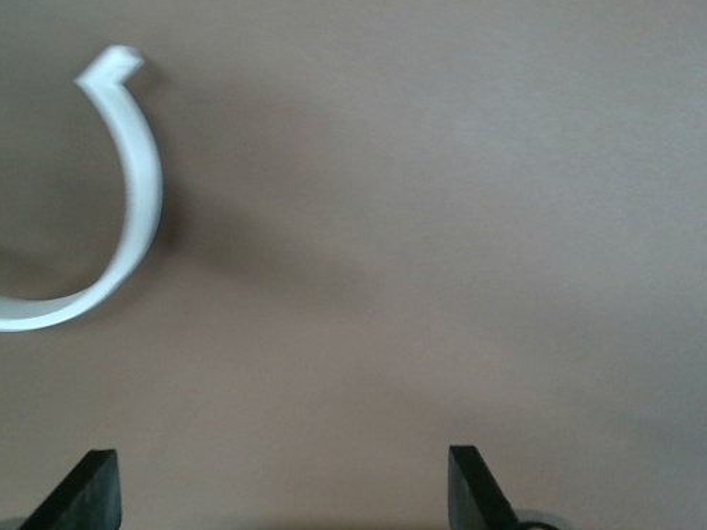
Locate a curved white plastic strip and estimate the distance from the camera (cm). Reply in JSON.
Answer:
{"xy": [121, 266], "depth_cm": 29.3}

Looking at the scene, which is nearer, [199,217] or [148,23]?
[148,23]

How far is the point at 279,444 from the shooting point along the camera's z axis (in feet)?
1.151

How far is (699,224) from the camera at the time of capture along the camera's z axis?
32.9 centimetres

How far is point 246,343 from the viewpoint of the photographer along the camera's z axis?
0.328 meters

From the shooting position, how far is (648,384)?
358 millimetres

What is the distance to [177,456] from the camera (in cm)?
34.8

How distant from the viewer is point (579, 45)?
29.4 cm

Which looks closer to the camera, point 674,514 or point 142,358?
point 142,358

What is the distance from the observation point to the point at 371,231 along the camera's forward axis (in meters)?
0.314

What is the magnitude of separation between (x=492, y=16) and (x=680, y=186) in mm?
145

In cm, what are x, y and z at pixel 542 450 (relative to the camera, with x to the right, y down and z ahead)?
(12.1, 11.9, 36.6)

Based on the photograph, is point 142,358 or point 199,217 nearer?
point 199,217

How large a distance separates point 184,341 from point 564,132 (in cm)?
24.5

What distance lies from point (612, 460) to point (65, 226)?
0.367m

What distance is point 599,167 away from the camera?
1.031 feet

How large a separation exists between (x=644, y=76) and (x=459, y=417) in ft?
0.728

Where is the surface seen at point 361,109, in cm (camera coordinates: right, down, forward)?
(0.4, -8.2, 29.4)
